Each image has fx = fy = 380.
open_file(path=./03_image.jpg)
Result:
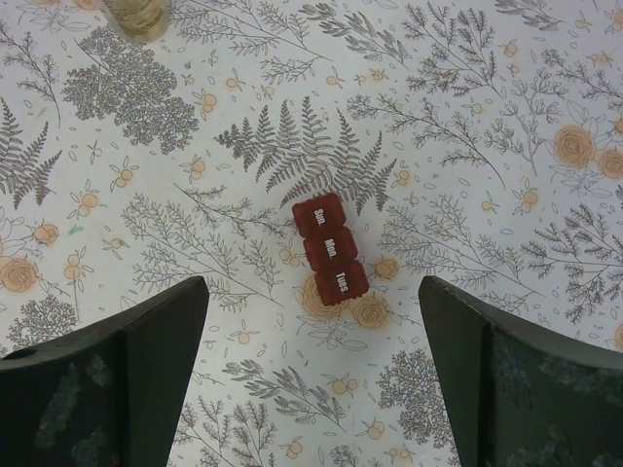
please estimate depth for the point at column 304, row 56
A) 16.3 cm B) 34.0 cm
B
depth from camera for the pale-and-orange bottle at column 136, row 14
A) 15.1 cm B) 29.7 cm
B
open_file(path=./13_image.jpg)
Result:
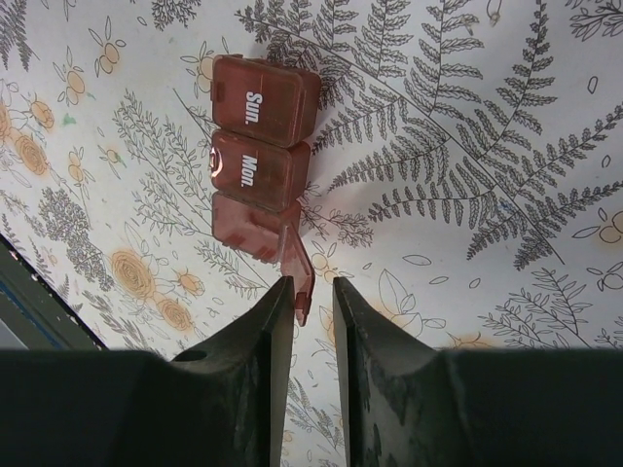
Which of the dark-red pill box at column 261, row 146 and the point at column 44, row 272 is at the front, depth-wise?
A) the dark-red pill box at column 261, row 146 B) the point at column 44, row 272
A
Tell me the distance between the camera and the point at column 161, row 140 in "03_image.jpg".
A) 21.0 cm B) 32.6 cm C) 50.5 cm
B
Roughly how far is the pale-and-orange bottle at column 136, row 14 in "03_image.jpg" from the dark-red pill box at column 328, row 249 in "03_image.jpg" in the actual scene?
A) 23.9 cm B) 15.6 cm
A
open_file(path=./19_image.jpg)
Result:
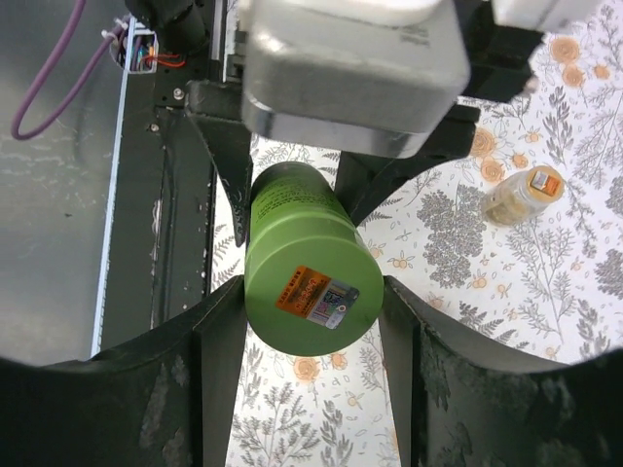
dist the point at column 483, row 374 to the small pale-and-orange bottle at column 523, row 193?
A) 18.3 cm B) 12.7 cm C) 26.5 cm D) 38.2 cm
D
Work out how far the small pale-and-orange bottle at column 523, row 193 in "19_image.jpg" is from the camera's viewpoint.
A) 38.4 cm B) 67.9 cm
A
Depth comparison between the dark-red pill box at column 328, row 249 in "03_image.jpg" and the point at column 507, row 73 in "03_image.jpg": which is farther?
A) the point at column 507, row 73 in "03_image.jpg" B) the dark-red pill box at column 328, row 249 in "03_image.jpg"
A
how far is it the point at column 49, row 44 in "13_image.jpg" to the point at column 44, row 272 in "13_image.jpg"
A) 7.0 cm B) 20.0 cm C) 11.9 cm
B
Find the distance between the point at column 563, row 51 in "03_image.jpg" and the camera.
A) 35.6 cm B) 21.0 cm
A
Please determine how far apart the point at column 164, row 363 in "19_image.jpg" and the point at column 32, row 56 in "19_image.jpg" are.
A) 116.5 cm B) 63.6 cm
B
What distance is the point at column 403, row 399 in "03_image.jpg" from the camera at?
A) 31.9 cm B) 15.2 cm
A
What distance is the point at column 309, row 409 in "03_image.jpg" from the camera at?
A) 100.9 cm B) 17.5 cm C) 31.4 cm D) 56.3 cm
C
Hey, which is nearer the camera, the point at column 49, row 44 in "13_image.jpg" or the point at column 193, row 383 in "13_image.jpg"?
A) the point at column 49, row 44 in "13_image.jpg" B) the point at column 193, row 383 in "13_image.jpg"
B
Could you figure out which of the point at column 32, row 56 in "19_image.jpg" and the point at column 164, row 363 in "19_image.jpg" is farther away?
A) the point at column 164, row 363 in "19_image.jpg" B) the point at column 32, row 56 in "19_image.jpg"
B
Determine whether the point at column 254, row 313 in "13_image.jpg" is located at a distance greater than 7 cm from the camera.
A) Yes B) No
A
